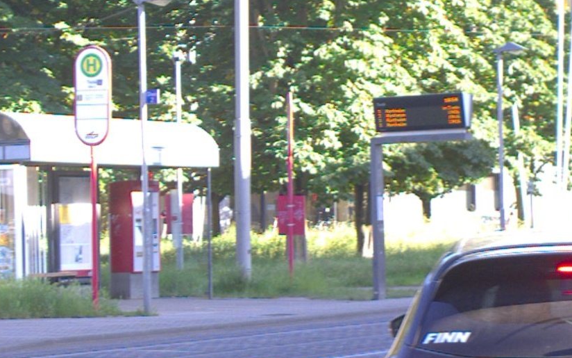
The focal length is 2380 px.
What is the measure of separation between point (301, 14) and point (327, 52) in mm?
1455

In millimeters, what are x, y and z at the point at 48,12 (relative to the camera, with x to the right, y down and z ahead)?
(-5272, -3675, 52732)

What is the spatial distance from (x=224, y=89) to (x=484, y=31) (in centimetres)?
607

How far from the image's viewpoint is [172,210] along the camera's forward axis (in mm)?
40767

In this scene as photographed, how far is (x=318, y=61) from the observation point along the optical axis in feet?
176

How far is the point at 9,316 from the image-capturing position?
31293 mm

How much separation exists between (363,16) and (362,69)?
1.64 m

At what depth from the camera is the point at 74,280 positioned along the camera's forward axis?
108 ft

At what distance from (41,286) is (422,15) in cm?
2324

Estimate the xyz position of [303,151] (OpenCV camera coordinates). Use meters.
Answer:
(0.39, -0.60, 53.07)

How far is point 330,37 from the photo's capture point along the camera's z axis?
53182 mm

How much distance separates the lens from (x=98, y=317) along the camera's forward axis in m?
30.6

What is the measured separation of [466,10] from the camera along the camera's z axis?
59.8m

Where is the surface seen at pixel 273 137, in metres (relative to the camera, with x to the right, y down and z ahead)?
(-0.29, -0.92, 53.41)

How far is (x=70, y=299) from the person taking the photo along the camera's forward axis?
3259cm

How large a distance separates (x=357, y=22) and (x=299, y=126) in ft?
8.59

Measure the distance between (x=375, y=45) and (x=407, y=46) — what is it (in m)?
1.64

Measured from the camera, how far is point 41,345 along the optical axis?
26.5 meters
